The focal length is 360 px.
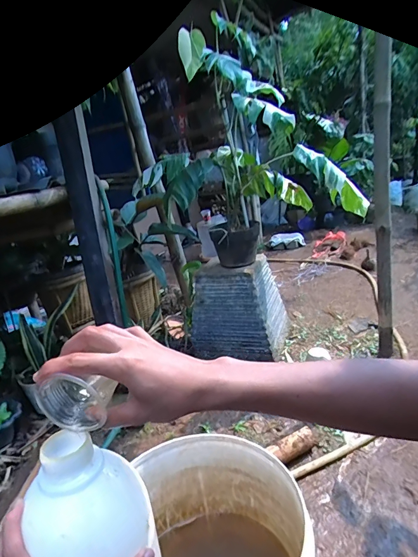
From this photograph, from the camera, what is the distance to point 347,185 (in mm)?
1407

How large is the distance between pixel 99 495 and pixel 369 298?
6.989ft

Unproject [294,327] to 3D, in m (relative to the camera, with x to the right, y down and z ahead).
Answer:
(0.441, 0.252, 1.848)

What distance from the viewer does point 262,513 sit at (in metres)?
0.653

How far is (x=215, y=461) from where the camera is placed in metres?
0.670

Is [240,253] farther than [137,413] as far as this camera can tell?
Yes

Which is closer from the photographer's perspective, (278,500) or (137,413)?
(137,413)

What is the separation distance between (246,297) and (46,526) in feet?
4.103

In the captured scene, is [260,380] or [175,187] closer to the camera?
[260,380]

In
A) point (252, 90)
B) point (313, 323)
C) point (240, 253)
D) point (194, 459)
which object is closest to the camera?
point (194, 459)

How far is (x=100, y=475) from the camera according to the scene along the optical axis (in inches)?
13.63

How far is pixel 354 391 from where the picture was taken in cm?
31.2

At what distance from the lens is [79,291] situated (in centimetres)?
187.2

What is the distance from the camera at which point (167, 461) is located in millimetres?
663

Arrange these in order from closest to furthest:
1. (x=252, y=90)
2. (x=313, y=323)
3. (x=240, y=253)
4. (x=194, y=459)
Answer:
1. (x=194, y=459)
2. (x=252, y=90)
3. (x=240, y=253)
4. (x=313, y=323)

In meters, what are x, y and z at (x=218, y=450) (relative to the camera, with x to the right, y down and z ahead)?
(0.017, 0.318, 0.662)

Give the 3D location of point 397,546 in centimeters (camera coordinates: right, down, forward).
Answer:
(41.7, 59.3, 79.5)

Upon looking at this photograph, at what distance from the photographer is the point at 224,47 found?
1433 millimetres

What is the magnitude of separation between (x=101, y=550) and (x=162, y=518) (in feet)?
1.344

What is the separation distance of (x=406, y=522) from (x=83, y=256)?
3.976ft

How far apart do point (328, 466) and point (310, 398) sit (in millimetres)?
868

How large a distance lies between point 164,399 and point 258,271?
50.12 inches

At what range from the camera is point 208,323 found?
5.276ft
